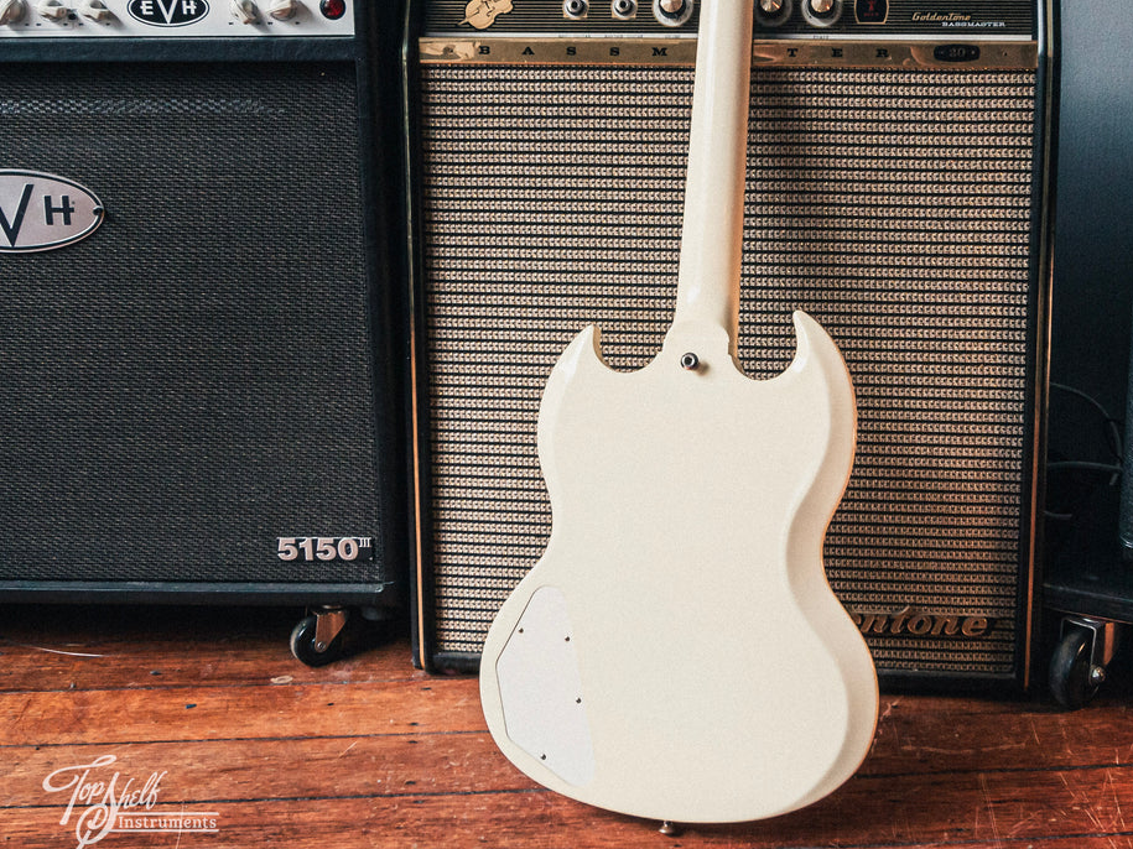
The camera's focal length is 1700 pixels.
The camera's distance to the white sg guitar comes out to 1.41 metres.
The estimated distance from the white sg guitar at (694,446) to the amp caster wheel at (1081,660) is 0.44 metres.
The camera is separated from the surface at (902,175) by 1.53 metres.
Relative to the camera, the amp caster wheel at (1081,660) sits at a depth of 1.55 metres.
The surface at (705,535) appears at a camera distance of 1.40 metres.
